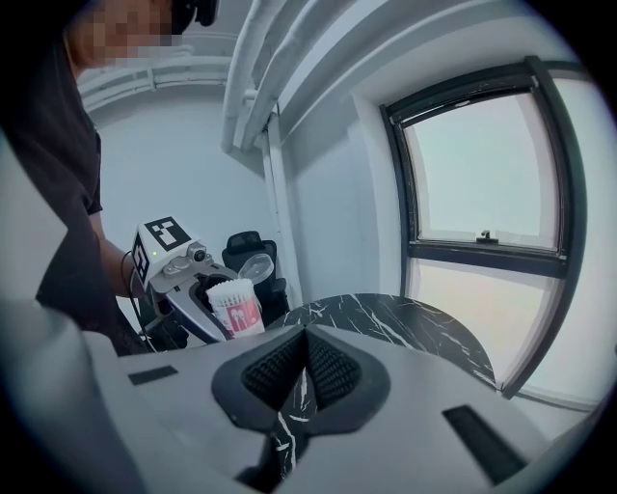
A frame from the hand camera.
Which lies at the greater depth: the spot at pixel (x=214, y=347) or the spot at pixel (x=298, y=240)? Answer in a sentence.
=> Depth comparison of the spot at pixel (x=214, y=347) and the spot at pixel (x=298, y=240): the farther is the spot at pixel (x=298, y=240).
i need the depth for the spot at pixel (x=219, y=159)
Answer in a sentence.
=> From where the picture was taken, the spot at pixel (x=219, y=159) is about 1119 millimetres away.
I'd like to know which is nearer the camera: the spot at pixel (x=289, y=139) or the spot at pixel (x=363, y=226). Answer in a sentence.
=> Of the spot at pixel (x=289, y=139) and the spot at pixel (x=363, y=226), the shallower in depth is the spot at pixel (x=363, y=226).
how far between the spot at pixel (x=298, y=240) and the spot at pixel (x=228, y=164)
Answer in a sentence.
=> The spot at pixel (x=298, y=240) and the spot at pixel (x=228, y=164) are 1010 millimetres apart.
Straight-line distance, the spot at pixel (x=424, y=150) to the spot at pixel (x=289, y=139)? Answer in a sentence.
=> Measured in 3D, the distance from the spot at pixel (x=424, y=150) to the spot at pixel (x=289, y=139) is 1046 millimetres.
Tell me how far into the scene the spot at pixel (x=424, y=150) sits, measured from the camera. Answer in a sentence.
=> In this image, the depth of the spot at pixel (x=424, y=150) is roughly 585 millimetres.
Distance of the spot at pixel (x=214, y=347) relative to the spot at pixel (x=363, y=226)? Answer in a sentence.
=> The distance separating the spot at pixel (x=363, y=226) and the spot at pixel (x=214, y=347) is roughly 735 millimetres.
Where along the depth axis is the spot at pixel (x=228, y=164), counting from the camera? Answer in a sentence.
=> The camera is separated from the spot at pixel (x=228, y=164) by 1167 millimetres.
